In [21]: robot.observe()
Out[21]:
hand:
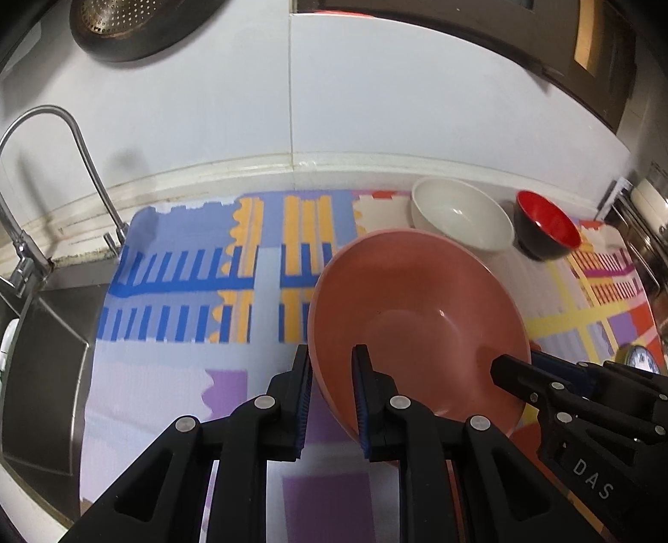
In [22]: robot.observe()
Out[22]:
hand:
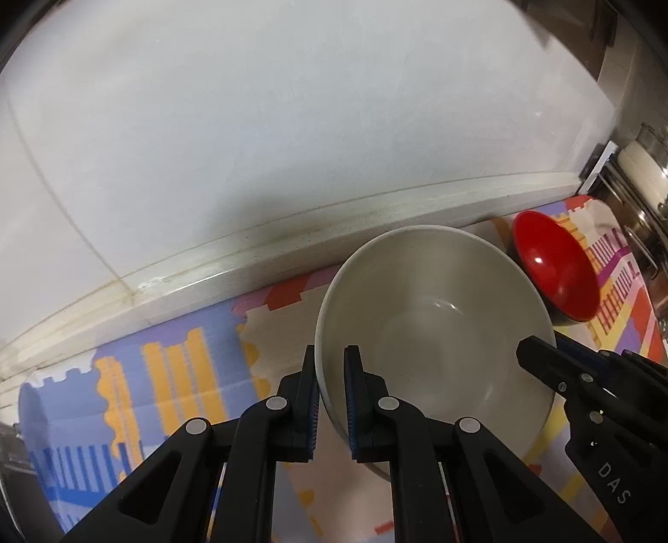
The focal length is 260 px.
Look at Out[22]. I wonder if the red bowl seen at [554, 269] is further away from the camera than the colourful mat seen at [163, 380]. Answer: yes
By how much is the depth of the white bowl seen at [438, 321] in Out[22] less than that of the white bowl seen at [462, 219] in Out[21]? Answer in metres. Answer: 0.164 metres
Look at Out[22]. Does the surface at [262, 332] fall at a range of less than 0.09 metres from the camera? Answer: no
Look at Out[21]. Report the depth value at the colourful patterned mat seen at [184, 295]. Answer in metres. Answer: about 0.238 metres
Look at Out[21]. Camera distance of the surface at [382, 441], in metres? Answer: about 0.064 metres
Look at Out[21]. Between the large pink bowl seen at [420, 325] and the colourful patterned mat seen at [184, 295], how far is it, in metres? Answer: about 0.223 metres
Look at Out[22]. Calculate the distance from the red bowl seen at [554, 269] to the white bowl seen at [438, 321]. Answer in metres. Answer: about 0.187 metres
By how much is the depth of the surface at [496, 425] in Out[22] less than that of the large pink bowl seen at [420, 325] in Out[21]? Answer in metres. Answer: 0.055 metres
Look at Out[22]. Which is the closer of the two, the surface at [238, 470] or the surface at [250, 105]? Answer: the surface at [238, 470]
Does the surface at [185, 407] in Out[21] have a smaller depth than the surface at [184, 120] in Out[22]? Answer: no
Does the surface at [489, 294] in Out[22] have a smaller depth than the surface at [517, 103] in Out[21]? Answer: yes
